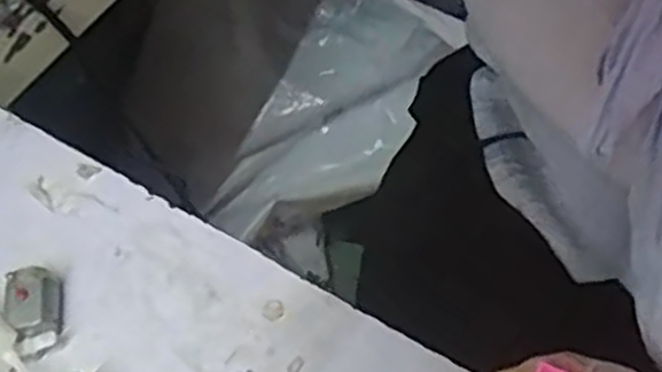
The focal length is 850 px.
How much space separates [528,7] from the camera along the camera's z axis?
279 millimetres

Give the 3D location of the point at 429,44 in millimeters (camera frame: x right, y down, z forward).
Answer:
(103, -148, 890)

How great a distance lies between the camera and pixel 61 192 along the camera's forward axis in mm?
367

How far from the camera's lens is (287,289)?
334 millimetres

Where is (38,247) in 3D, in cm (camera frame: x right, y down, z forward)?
(-12.2, 2.6, 35.5)

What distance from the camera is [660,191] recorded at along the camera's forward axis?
259mm

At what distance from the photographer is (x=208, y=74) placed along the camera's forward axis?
0.845 meters

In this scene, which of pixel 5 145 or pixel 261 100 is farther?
pixel 261 100

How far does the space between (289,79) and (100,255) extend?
542 millimetres

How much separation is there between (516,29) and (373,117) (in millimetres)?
654

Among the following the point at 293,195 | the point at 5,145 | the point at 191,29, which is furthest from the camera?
the point at 293,195

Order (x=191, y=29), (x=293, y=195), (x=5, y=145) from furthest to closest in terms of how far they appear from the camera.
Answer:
(x=293, y=195), (x=191, y=29), (x=5, y=145)

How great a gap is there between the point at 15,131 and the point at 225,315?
14.0 centimetres

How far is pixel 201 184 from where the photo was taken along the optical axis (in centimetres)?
88.0

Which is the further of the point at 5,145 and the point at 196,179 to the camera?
the point at 196,179

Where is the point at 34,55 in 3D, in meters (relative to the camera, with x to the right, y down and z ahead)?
(-0.152, -0.067, 0.439)

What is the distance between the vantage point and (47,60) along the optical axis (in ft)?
1.470

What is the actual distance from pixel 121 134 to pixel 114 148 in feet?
0.050

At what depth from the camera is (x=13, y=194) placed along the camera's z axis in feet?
1.213

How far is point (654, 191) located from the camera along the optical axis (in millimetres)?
261

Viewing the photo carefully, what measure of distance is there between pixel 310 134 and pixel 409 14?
0.580 feet

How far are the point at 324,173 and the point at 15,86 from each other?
538mm
